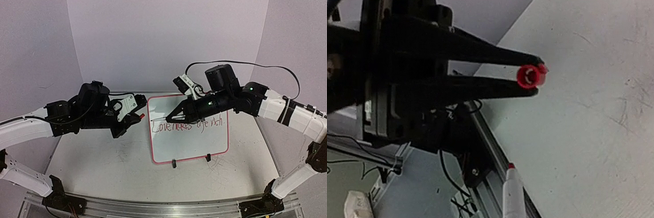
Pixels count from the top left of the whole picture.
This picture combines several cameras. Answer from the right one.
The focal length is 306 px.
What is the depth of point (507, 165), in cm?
54.4
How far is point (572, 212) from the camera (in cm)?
42.4
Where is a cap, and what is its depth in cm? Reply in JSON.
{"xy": [529, 75], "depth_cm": 15.8}
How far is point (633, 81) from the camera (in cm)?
41.6
